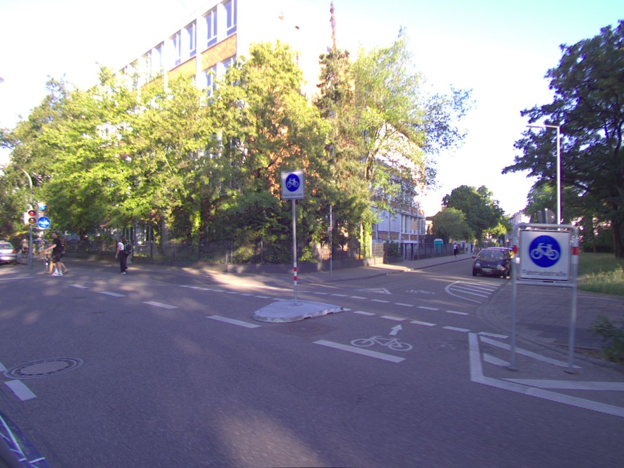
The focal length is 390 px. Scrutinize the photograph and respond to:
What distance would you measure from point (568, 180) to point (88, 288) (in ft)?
104

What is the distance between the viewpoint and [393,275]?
21022 millimetres

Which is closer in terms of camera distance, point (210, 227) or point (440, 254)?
point (210, 227)

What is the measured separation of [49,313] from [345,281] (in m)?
10.9

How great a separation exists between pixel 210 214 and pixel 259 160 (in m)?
5.99

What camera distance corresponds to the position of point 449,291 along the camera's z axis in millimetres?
13134

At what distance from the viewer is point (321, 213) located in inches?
837

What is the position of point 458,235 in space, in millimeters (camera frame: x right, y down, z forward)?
(25912, 219, 68531)

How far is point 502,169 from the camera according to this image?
31.4 metres

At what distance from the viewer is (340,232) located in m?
21.1

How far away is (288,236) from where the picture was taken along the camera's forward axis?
1818cm

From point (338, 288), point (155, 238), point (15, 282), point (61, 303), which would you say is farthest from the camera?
point (155, 238)

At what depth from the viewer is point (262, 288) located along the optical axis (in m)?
13.3

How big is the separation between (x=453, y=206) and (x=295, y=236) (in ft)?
205

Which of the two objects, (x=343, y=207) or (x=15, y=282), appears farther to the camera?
(x=343, y=207)

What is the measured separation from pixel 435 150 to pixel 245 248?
49.4ft

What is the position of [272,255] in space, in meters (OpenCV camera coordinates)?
(-1.87, 0.97, 18.20)

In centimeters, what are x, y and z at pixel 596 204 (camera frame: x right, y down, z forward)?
(1948, -198, 2655)

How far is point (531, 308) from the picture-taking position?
367 inches

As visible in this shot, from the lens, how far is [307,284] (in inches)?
586

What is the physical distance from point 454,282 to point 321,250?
885 centimetres

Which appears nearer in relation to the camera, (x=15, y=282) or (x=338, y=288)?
(x=338, y=288)

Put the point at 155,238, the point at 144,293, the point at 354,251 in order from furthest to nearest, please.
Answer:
the point at 155,238
the point at 354,251
the point at 144,293
